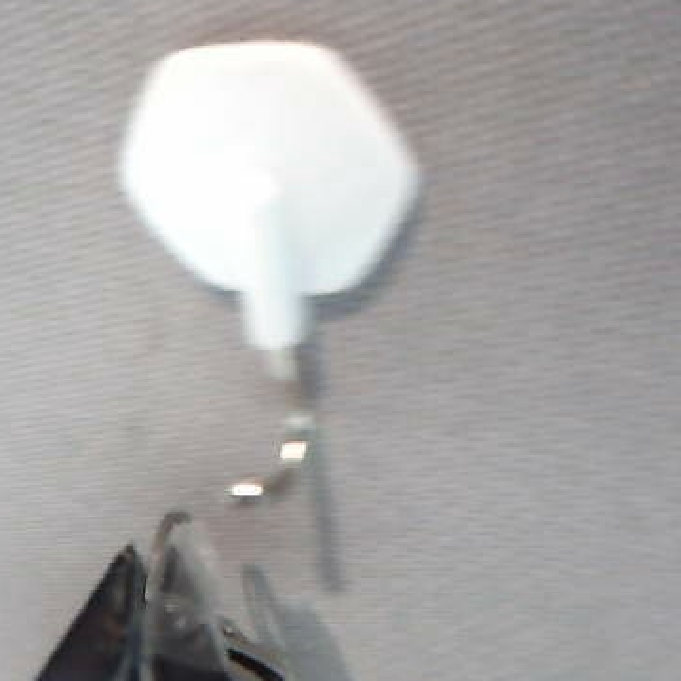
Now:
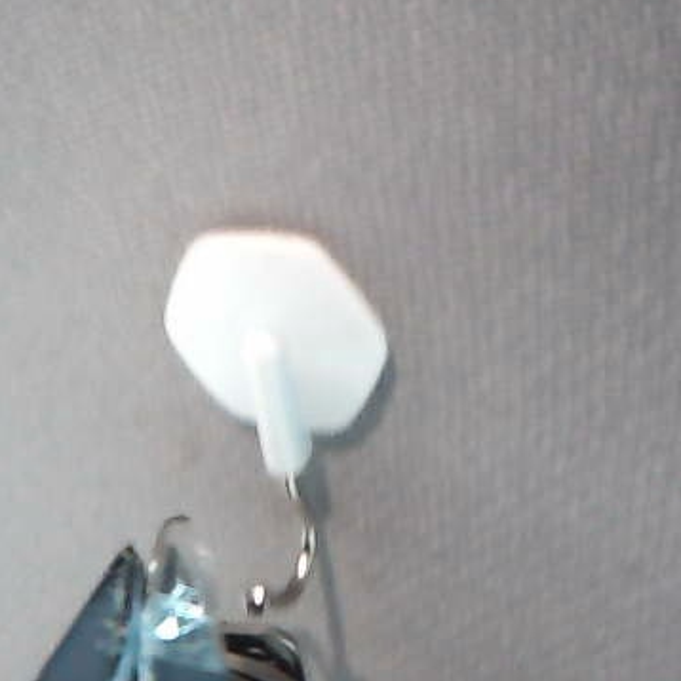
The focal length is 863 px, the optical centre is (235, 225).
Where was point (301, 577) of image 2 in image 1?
[287, 469]
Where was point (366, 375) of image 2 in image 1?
[386, 215]
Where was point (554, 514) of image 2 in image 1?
[603, 369]
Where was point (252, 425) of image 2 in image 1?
[232, 292]
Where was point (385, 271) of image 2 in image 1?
[414, 79]
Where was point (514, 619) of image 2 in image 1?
[541, 493]
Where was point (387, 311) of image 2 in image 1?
[413, 133]
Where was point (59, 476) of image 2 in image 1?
out of view
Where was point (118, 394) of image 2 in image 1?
[63, 271]
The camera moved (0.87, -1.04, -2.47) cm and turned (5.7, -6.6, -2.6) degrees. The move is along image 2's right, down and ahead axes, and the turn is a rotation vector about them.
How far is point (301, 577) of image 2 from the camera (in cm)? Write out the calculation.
Same point in image 1: (287, 469)
Lens distortion: small
Corrected for the turn = (287, 469) rotated by (-5.7, 6.6, 2.6) degrees = (378, 573)
Parallax in x = 378 - 301 = 77 px
Pixels from centre = 378 - 235 = 143 px
Depth = (focal length · move right - pixels from centre · move ahead) / parallax = (863 · 0.87 - 143 · (-2.47)) / 77 = (750.81 - (-353.21)) / 77 = 1104.02 / 77 = 14.3 cm
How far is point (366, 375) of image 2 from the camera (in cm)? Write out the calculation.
Same point in image 1: (386, 215)
Lens distortion: small
Corrected for the turn = (386, 215) rotated by (-5.7, 6.6, 2.6) degrees = (490, 311)
Parallax in x = 490 - 366 = 124 px
Pixels from centre = 490 - 235 = 255 px
Depth = (focal length · move right - pixels from centre · move ahead) / parallax = (863 · 0.87 - 255 · (-2.47)) / 124 = (750.81 - (-629.85)) / 124 = 1380.66 / 124 = 11.1 cm
